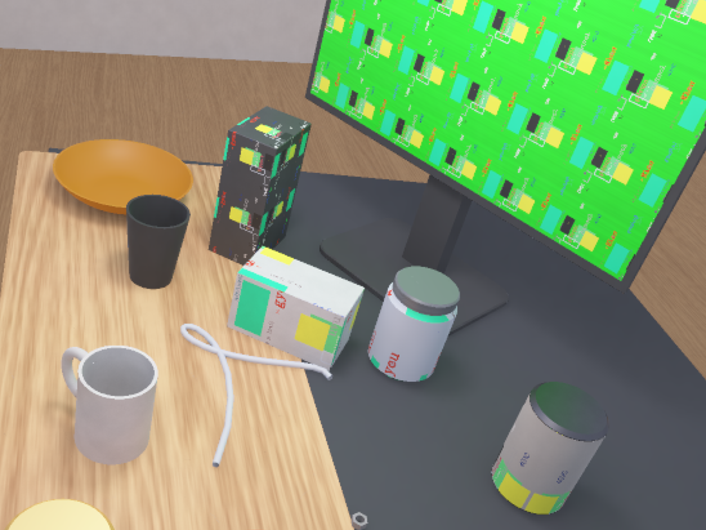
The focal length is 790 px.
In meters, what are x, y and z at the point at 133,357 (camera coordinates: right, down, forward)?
(-0.196, 0.083, 0.694)

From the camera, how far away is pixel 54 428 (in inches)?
27.43

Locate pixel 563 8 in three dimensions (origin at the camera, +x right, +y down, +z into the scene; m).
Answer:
(0.211, -0.258, 0.824)

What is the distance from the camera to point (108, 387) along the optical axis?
27.98 inches

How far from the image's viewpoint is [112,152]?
3.572ft

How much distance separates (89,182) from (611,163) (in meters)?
0.652

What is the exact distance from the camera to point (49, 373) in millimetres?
750

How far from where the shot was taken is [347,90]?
1045mm

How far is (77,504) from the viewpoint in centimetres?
59.8

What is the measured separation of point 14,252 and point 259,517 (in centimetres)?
44.4

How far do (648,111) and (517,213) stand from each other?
0.184 meters

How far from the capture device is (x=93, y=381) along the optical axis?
0.693 meters

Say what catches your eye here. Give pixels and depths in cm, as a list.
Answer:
- box (258, 183): 91.8 cm
- can (549, 446): 71.3 cm
- jar (414, 324): 82.5 cm
- monitor (526, 81): 87.2 cm

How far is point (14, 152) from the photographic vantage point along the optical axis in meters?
2.437

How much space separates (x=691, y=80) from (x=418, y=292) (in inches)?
12.64
